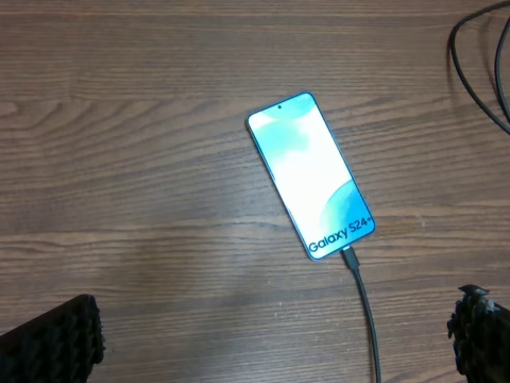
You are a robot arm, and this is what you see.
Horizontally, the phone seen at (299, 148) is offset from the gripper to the right.
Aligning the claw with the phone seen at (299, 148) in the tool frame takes 31 mm right and 40 mm down.
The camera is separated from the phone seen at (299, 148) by 343 mm.
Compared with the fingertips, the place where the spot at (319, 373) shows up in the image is lower.
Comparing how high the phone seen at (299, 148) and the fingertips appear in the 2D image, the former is higher.
